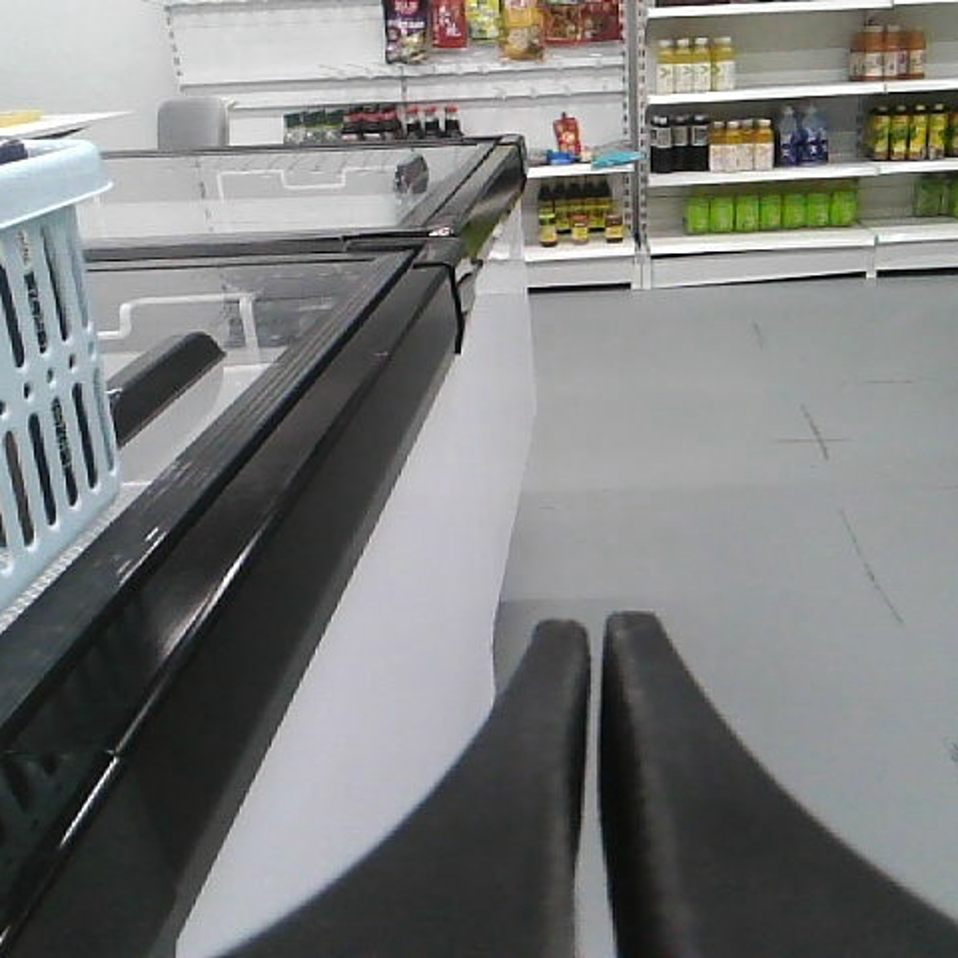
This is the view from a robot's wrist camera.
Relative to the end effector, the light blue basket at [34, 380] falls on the left.
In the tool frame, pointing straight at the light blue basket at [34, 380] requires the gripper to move down.
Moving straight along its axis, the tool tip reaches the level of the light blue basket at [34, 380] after 24.8 centimetres.
